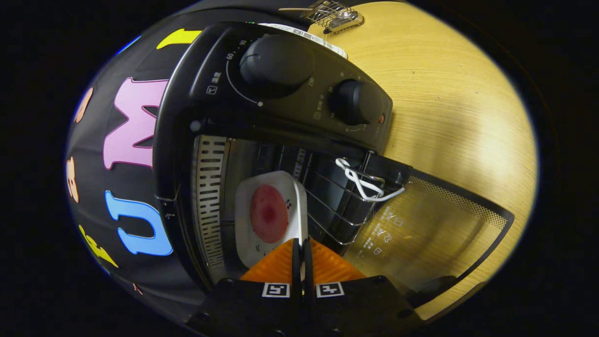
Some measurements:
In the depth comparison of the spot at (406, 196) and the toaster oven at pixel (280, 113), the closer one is the toaster oven at pixel (280, 113).
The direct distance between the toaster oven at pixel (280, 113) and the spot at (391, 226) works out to 157 mm.
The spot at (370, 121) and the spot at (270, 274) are 138 mm apart.
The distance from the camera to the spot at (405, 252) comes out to 116 mm.
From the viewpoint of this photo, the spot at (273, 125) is 85 mm away.
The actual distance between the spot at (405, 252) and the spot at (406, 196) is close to 67 mm.
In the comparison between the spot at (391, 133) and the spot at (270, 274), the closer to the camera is the spot at (270, 274).
